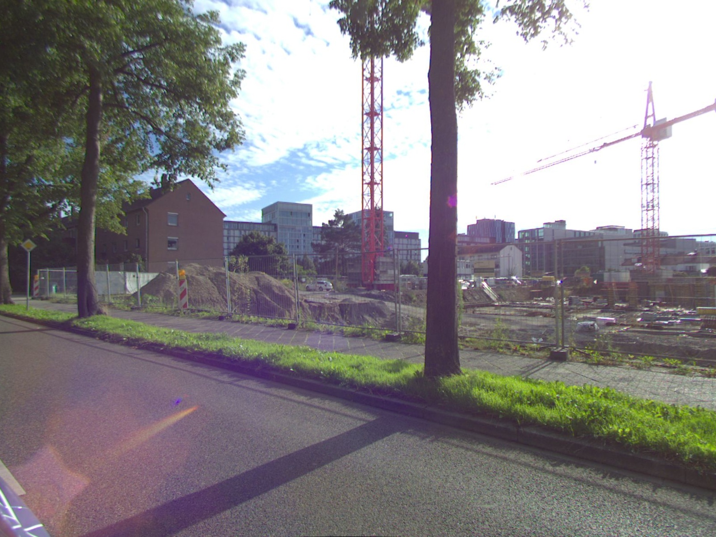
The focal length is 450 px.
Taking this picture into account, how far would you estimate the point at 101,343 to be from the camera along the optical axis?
10.4 metres

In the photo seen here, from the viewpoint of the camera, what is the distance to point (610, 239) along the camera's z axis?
284 inches

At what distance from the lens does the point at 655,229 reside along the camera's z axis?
79521mm

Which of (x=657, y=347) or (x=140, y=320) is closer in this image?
(x=140, y=320)

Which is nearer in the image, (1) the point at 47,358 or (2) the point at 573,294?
(2) the point at 573,294

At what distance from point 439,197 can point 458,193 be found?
272mm

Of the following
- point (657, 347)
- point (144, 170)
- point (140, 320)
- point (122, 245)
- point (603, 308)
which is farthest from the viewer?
point (603, 308)

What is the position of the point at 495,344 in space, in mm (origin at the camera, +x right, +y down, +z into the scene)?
(8879, 4808, 29058)

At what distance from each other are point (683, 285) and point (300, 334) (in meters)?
76.1

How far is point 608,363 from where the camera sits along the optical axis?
2393 cm

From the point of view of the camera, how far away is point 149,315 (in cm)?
1658

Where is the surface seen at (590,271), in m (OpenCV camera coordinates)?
(3.86, 0.05, 7.49)

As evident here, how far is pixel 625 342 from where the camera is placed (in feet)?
85.6

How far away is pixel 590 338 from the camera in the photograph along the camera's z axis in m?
27.6

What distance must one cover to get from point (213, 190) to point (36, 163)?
35.2 ft

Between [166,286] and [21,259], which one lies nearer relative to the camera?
[166,286]

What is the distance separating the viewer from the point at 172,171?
15.5 meters

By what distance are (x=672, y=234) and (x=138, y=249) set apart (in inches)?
2075

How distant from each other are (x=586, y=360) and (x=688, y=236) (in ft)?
66.2

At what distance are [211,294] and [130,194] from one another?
792 cm

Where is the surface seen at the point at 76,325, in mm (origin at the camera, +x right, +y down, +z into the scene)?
(-8340, 1625, 13099)

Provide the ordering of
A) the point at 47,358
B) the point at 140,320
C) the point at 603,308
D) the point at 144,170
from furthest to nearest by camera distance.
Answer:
the point at 603,308 → the point at 144,170 → the point at 140,320 → the point at 47,358

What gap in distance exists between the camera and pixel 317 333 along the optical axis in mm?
11343
